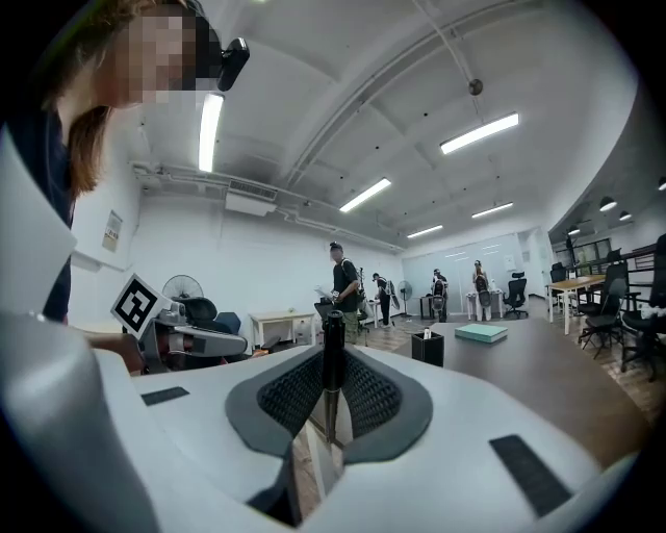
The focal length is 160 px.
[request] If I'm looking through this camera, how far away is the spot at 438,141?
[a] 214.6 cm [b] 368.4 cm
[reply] a
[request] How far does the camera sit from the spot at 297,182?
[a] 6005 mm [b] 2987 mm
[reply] b
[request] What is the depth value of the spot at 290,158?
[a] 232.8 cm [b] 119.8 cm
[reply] a
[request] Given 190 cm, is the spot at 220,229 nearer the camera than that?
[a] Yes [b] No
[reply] b
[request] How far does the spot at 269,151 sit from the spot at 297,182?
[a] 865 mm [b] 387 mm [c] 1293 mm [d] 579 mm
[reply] a
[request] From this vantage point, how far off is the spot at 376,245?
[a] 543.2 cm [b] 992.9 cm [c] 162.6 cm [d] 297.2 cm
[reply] a
